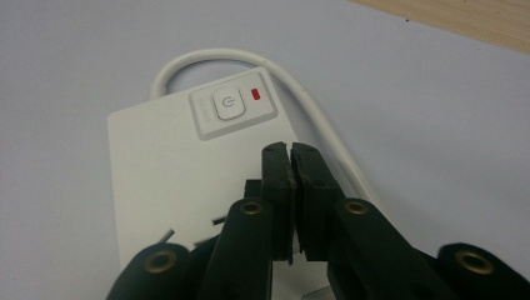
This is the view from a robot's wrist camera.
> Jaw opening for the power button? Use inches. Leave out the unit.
0.5
